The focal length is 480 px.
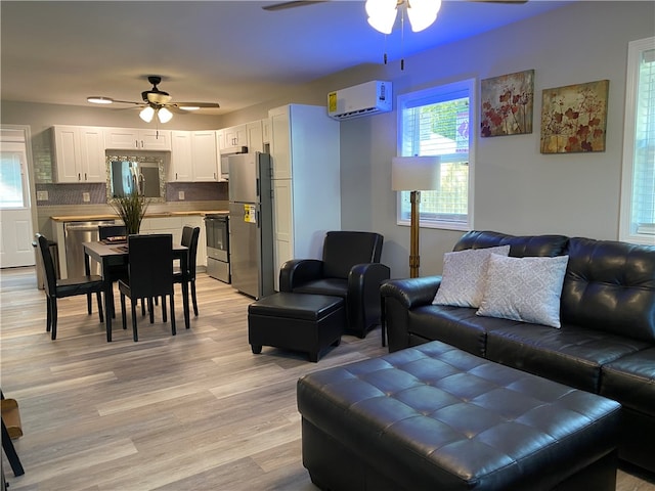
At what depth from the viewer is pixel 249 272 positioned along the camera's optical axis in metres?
5.73

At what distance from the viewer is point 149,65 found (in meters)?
4.70

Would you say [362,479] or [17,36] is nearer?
[362,479]

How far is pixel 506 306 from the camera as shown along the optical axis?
2959 mm

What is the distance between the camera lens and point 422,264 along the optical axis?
4500mm

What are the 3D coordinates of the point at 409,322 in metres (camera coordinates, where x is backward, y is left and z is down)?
(-3.28, -0.56, 0.52)

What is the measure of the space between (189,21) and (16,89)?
3570 millimetres

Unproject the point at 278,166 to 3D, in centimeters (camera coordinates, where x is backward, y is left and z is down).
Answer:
(-531, 53, -87)

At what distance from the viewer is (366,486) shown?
70.9 inches

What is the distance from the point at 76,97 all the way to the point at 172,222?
2.04m

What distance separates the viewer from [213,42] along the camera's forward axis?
396 centimetres

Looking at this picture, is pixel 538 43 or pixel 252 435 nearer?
pixel 252 435

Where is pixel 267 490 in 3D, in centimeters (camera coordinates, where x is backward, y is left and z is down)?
(-212, 26, 108)

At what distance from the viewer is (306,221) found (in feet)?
17.2

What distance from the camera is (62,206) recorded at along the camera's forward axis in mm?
7059

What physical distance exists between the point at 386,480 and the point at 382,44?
3526mm

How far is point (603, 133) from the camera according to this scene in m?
3.10

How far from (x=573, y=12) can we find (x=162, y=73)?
381 centimetres

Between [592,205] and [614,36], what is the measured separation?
106cm

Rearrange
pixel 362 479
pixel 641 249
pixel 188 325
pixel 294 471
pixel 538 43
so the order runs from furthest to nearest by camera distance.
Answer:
pixel 188 325
pixel 538 43
pixel 641 249
pixel 294 471
pixel 362 479

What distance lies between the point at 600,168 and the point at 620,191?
8.1 inches

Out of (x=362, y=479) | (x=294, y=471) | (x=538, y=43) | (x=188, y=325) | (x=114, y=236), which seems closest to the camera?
(x=362, y=479)

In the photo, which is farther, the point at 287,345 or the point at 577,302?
the point at 287,345
